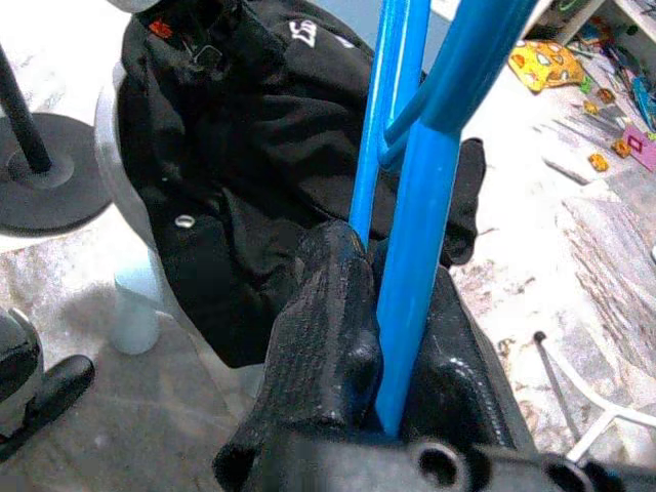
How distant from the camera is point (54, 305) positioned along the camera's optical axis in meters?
0.749

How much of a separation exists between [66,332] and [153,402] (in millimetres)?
197

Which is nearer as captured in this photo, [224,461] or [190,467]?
[224,461]

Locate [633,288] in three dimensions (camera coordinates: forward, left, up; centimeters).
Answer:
(132.6, -96.6, -14.0)

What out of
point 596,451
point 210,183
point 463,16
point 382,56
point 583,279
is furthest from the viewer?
point 583,279

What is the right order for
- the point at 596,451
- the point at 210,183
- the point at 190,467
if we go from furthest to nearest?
the point at 596,451 > the point at 190,467 > the point at 210,183

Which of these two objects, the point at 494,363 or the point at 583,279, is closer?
the point at 494,363

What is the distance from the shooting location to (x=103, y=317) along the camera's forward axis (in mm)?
766

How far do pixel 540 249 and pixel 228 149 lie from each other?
1.210m

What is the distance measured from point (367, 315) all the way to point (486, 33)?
0.147 ft

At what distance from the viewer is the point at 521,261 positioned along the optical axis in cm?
121.0

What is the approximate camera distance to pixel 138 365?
29.41 inches

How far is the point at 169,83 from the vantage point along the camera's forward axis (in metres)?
0.290

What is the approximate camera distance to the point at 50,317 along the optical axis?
2.424ft

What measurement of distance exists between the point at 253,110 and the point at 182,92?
0.052 metres

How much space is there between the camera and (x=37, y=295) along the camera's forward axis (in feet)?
2.455

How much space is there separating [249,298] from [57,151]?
0.826 m

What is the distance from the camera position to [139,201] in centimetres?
29.8

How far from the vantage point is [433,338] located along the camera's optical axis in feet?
0.211

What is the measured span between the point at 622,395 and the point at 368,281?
134.6 cm

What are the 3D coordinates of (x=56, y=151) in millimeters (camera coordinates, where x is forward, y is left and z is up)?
(867, 562, 193)

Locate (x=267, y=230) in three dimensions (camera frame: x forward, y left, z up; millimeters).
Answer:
(290, 42, 9)

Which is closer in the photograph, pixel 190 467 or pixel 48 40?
pixel 190 467
